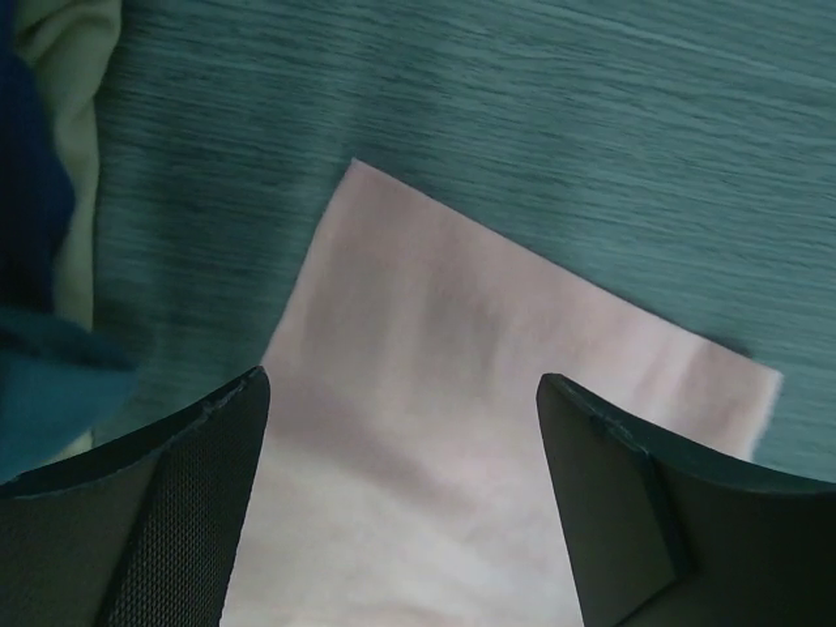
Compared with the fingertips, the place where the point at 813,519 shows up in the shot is lower.
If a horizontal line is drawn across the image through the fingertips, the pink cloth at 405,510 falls below it.
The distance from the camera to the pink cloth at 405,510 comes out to 19 centimetres.
